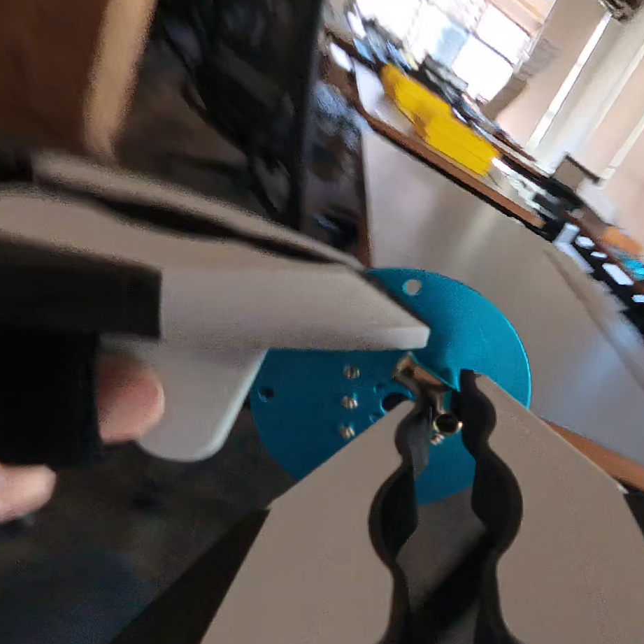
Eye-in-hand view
Query: In three-dimensional space, how far apart are the spot at 163,115 and the spot at 249,415?
Options: 11053 mm | 2509 mm | 1195 mm | 5266 mm
Result: 2509 mm
Query: Let me know the depth of the spot at 310,107.
Options: 960 mm | 1862 mm
Result: 960 mm
Query: How far away does the spot at 163,115 sit from the point where this was shot?
Options: 2160 mm | 6133 mm | 10335 mm | 3640 mm
Result: 3640 mm
Query: What's farther from the viewpoint: the spot at 400,597 or the spot at 249,415?
Options: the spot at 400,597 | the spot at 249,415
Result: the spot at 249,415
Query: If you stretched a string from the spot at 310,107 straight to the spot at 557,222, how long would it be?
Options: 1596 mm | 11757 mm | 3105 mm | 6042 mm
Result: 3105 mm
Query: Estimate depth: the spot at 557,222.
Options: 3628 mm | 1753 mm
Result: 3628 mm
